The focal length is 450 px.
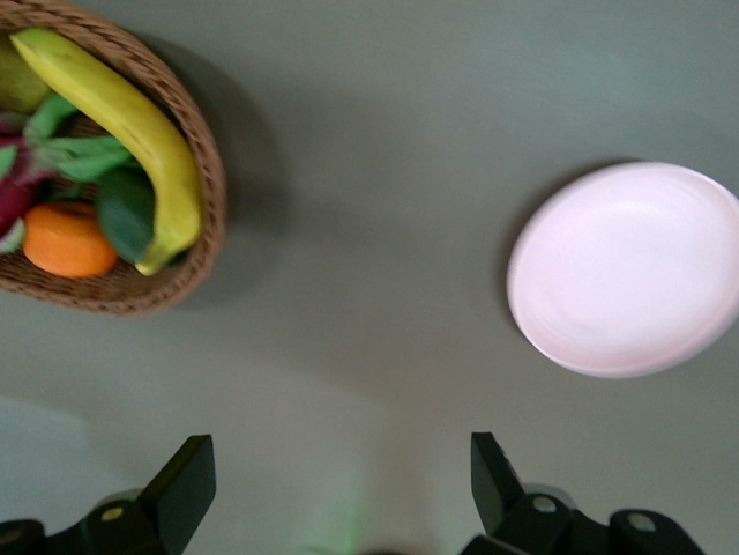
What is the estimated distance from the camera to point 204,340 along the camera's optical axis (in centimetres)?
48.0

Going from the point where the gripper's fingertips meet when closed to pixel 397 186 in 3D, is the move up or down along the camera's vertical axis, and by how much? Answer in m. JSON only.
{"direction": "up", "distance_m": 0.141}

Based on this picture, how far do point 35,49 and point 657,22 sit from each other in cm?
44.7

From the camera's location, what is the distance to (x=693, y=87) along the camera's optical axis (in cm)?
34.1

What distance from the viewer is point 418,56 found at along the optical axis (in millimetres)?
351

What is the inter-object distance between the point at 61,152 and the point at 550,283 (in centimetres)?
42.1

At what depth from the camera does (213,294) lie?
1.497 feet

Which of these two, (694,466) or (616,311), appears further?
(694,466)

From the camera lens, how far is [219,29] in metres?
0.358

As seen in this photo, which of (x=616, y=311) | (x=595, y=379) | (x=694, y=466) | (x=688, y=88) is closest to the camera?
(x=688, y=88)

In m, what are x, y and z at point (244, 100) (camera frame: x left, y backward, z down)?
(0.109, -0.377, -0.152)

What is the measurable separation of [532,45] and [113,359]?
1.712 ft

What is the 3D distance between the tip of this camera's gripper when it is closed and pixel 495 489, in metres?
0.064

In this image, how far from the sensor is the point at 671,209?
0.371 metres

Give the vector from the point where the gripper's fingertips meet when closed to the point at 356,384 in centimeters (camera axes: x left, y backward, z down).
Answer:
(0.7, -32.0, 5.4)

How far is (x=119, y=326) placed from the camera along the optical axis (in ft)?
1.588

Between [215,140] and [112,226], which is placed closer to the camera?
[112,226]

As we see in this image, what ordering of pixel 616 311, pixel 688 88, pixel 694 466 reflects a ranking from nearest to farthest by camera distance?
pixel 688 88, pixel 616 311, pixel 694 466

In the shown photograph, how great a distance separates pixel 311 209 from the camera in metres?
0.410

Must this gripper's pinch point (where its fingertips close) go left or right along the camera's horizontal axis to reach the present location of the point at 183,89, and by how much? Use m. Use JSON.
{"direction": "left", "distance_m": 0.124}

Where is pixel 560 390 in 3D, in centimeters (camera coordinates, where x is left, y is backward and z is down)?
(-19.5, -46.1, 11.5)

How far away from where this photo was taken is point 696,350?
1.404 feet

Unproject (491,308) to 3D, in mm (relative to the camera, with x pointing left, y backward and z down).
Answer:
(-115, -431, 28)

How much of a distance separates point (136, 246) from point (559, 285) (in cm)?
36.4

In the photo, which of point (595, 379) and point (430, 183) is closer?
point (430, 183)

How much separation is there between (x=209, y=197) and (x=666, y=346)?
1.394 ft

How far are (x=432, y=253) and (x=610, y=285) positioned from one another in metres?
0.164
